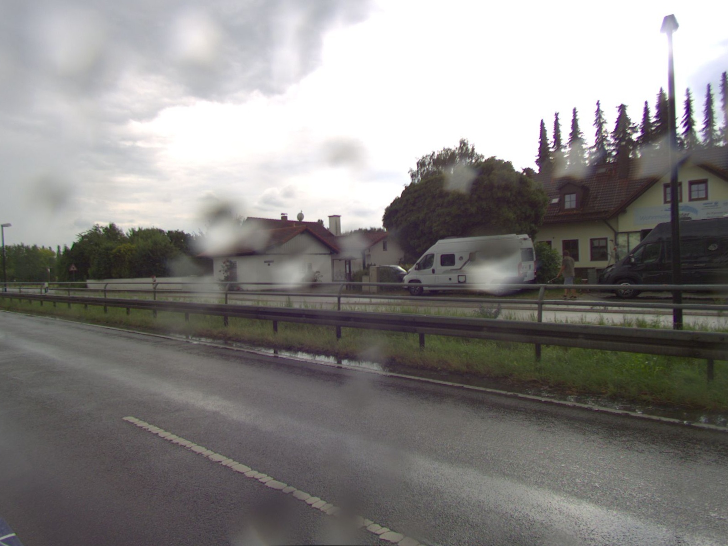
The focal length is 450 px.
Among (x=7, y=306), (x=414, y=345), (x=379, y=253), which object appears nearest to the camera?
(x=414, y=345)

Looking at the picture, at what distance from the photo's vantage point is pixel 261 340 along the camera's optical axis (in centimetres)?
978

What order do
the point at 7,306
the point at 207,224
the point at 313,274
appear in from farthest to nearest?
the point at 207,224 → the point at 313,274 → the point at 7,306

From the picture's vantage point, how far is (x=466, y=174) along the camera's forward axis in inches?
986

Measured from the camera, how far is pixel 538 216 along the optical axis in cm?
2564

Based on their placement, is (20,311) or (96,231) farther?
(96,231)

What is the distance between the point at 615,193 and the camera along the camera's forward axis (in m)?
30.3

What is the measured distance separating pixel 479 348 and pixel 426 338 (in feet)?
5.65

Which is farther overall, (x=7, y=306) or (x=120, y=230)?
(x=120, y=230)

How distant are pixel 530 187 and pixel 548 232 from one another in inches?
316

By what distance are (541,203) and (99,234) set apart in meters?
53.3

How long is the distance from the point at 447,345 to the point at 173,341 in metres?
6.30

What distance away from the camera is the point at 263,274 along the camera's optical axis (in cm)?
3310

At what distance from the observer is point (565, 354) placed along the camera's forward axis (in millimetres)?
7129

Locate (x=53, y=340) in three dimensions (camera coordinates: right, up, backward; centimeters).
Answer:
(-772, -164, -1073)

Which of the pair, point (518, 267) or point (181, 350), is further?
point (518, 267)

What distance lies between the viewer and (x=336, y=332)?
10830mm

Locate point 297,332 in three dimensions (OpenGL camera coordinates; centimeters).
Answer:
(-164, -143, -1103)

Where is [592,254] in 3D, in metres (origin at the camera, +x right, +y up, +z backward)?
(14.47, 1.17, -30.13)

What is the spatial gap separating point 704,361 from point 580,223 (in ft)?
85.4

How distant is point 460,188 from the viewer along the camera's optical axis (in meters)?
24.0

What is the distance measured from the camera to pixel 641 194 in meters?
27.9

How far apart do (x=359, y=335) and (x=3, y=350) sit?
7.58 m
